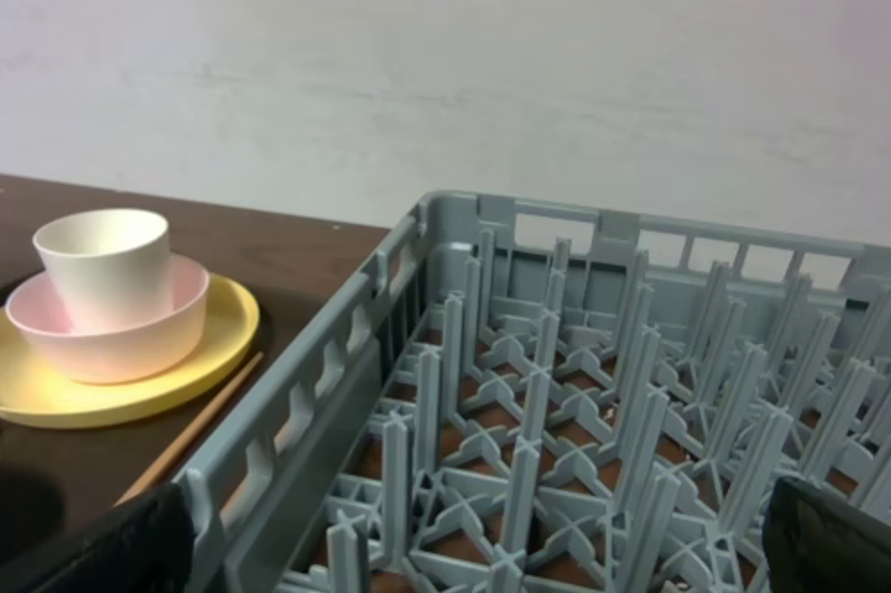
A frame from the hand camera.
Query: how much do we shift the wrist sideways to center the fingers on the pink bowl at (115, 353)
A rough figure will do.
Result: Probably 0.22 m to the left.
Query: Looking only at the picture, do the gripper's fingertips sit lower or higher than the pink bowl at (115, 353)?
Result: The gripper's fingertips are lower in the picture.
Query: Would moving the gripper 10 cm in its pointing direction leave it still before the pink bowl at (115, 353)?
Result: yes
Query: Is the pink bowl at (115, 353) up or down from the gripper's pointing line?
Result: The gripper should go down.
